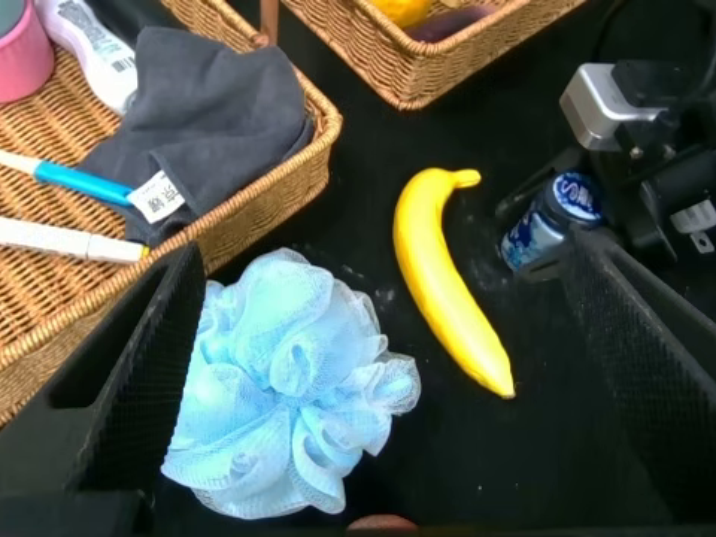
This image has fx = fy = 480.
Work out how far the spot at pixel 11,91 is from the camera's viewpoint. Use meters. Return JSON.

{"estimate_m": 0.351}

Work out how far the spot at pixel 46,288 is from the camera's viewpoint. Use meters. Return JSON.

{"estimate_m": 0.312}

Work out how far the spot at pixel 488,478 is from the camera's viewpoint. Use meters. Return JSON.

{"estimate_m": 0.317}

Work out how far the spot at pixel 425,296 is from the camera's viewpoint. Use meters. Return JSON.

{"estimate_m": 0.341}

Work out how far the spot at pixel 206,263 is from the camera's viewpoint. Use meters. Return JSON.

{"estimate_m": 0.329}

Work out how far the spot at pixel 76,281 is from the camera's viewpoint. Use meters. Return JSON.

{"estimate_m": 0.318}

